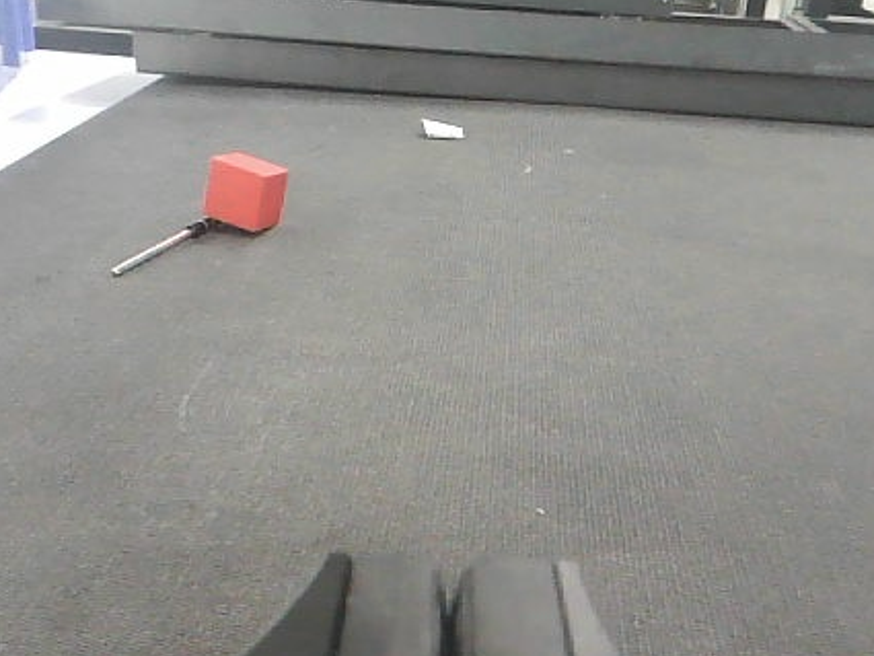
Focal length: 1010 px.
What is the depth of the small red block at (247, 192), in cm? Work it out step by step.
Physical size ~ 4.4 cm
Opposite edges: (209, 186), (282, 198)
Size in pixels = sqrt((282 - 209)**2 + (198 - 186)**2) = 74 px
Depth = focal length * physical size / size in pixels = 1010 * 4.4 / 74 = 60.1 cm
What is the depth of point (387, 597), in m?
0.108
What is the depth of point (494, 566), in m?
0.114
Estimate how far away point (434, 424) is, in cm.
41.1
